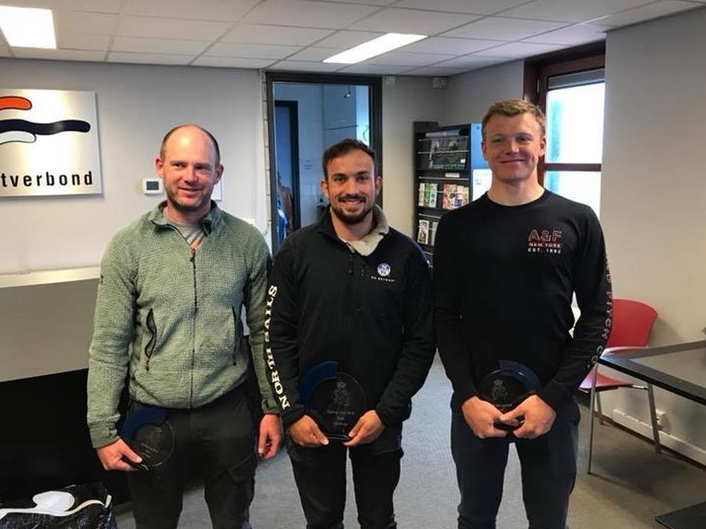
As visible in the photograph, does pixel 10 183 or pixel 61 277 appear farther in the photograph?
pixel 10 183

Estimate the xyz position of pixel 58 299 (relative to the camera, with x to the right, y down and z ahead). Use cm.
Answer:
(-114, 14, 241)

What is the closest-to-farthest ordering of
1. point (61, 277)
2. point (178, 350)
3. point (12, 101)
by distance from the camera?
point (178, 350) → point (61, 277) → point (12, 101)

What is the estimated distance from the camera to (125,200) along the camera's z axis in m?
4.51

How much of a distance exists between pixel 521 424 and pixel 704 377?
3.90ft

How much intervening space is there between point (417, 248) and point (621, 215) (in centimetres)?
226

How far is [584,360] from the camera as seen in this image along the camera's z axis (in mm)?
1621

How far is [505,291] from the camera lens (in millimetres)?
1620

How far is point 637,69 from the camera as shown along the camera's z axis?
10.8 feet

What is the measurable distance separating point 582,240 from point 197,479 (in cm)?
209

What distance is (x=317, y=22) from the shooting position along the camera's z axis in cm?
311

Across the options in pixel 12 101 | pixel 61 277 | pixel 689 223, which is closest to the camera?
pixel 61 277

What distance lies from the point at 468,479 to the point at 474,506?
3.4 inches

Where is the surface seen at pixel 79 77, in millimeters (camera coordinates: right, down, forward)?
(-1873, -1282, 4253)

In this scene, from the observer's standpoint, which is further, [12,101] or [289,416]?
[12,101]

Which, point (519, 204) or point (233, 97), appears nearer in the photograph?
point (519, 204)

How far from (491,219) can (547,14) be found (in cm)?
182

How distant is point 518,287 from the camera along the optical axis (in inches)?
63.5

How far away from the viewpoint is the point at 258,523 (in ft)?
8.38

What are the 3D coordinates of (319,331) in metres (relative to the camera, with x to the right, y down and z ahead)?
(-0.09, 0.17, 1.61)

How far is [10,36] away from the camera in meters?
3.33

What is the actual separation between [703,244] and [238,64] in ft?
10.6

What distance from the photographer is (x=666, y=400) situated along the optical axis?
330 cm
